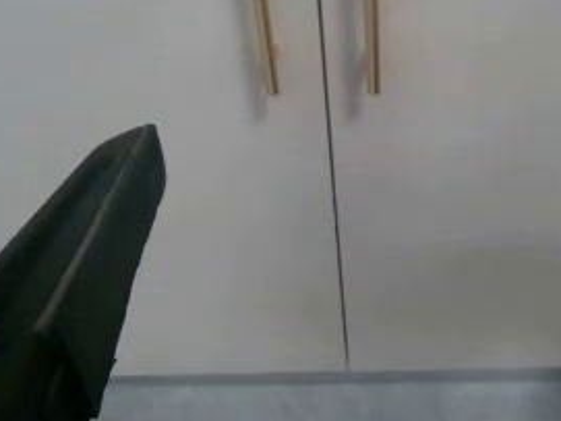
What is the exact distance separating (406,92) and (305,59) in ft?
0.285

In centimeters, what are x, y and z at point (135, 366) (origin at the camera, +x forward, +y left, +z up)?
(81.9, 17.0, -18.4)

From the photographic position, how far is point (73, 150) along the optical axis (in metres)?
0.595

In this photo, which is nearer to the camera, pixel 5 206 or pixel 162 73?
pixel 162 73

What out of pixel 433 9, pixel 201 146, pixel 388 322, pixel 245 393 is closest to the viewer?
pixel 433 9

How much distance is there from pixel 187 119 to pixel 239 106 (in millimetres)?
46

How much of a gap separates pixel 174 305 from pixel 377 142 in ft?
1.010

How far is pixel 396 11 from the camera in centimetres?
47.6

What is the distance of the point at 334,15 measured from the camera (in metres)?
0.482

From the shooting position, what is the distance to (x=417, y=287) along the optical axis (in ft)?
2.294

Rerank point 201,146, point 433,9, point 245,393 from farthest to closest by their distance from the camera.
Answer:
point 245,393 > point 201,146 > point 433,9

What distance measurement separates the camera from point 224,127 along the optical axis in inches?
22.28

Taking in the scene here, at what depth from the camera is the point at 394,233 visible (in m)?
0.644

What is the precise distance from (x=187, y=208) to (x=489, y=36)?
1.035 ft

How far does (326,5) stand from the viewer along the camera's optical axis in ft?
1.560

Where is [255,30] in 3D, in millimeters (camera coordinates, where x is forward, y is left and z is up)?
(496, 19, 135)

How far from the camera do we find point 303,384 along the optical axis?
2.992ft

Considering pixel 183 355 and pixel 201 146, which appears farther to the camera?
pixel 183 355

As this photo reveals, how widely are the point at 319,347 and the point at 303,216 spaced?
0.217m

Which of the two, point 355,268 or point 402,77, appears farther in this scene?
point 355,268

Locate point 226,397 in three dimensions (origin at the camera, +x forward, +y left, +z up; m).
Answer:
(0.913, 0.071, -0.249)

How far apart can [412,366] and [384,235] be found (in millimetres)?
236

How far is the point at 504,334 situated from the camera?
0.748 metres
